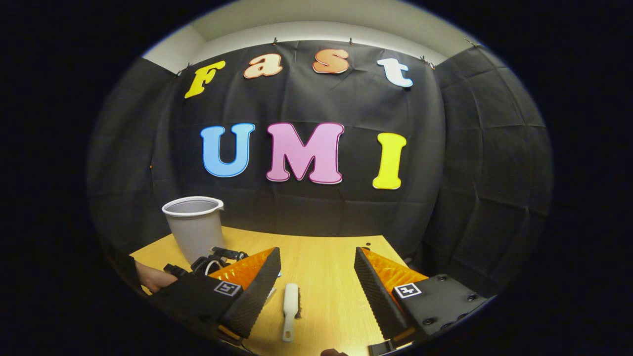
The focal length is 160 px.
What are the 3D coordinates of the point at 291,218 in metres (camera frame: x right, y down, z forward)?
(-0.126, 0.200, 0.741)

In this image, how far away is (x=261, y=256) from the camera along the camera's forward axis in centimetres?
11.5

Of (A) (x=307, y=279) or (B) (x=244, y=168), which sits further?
(B) (x=244, y=168)

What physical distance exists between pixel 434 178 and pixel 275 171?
32.91 inches

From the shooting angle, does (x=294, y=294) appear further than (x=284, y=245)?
No

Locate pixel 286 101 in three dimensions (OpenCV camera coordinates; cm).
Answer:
(-14.7, -42.7, 63.9)

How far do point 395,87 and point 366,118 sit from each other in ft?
1.019

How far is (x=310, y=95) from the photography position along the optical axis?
633 millimetres

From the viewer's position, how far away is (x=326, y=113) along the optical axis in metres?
0.647

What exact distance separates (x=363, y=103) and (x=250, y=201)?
2.511ft

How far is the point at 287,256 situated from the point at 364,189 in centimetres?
48.4

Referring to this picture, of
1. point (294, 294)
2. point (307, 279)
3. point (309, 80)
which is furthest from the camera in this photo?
point (309, 80)

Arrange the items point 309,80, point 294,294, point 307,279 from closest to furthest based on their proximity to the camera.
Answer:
point 294,294, point 307,279, point 309,80

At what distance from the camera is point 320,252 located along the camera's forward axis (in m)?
0.622

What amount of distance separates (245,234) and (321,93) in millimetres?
873

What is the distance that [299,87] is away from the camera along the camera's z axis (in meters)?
0.627

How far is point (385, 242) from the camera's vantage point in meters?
0.710

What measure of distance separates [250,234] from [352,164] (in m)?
0.641

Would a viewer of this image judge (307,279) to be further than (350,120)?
No

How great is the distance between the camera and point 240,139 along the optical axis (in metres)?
0.665

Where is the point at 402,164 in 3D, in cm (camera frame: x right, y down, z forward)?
(41.7, -9.5, 69.6)

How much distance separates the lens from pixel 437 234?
2.202 feet

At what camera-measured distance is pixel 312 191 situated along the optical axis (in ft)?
2.340
